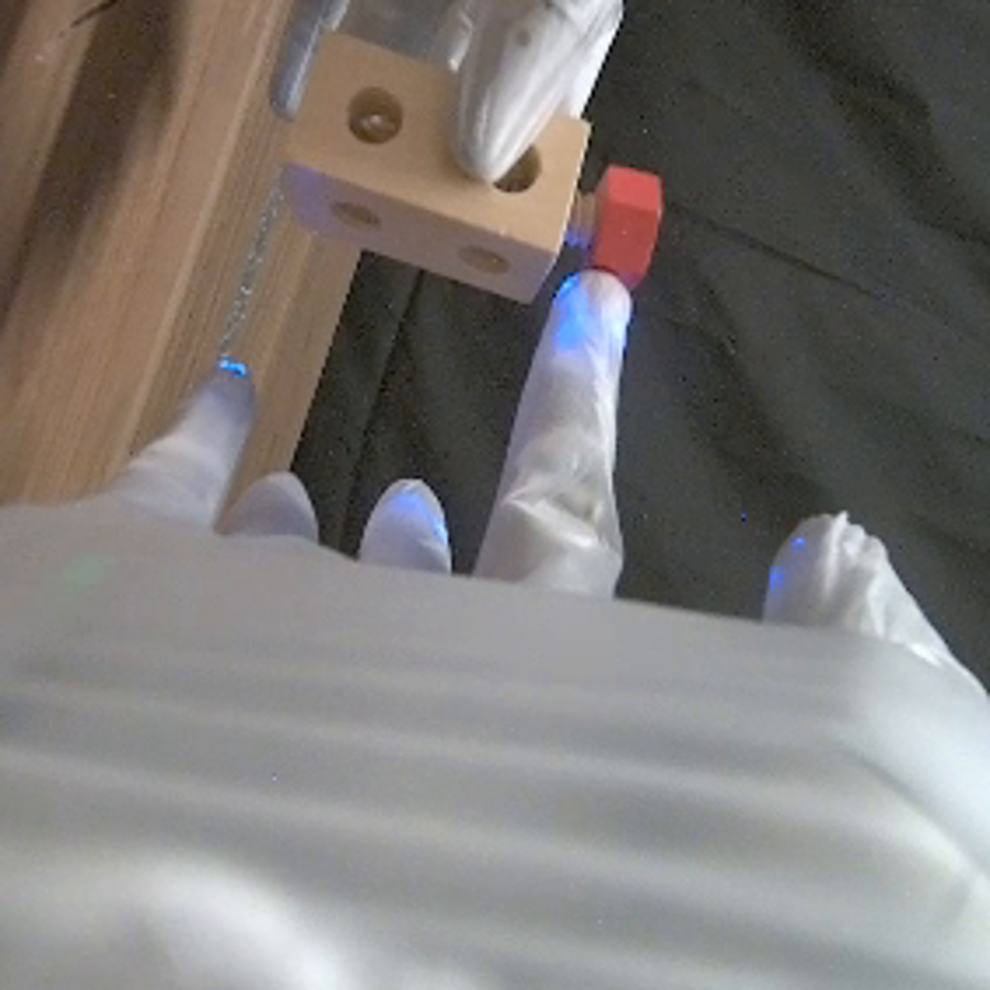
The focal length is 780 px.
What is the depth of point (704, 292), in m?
0.69
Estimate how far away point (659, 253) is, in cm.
68.7
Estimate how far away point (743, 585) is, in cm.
67.2
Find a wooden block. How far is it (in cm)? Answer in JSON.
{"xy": [383, 190], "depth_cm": 15.7}
